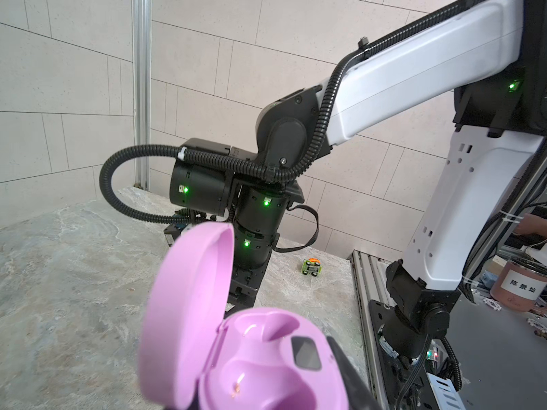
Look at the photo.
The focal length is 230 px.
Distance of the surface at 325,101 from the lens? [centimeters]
20.8 centimeters.

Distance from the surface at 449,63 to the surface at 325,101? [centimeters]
11.7 centimeters.

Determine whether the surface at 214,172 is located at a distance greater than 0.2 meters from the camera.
Yes.

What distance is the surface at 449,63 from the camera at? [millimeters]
214 millimeters.

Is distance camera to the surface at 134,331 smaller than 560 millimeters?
Yes.

